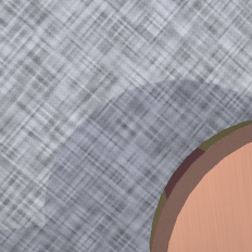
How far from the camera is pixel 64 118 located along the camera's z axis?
0.578 ft

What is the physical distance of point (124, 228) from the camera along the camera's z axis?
0.175 m

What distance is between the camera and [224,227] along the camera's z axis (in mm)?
139

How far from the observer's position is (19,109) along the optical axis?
0.177m

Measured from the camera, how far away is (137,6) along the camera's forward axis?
17.5 cm

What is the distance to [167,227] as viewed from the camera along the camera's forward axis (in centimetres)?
14.1

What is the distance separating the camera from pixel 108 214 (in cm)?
17.6

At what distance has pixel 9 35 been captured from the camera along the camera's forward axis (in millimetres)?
177
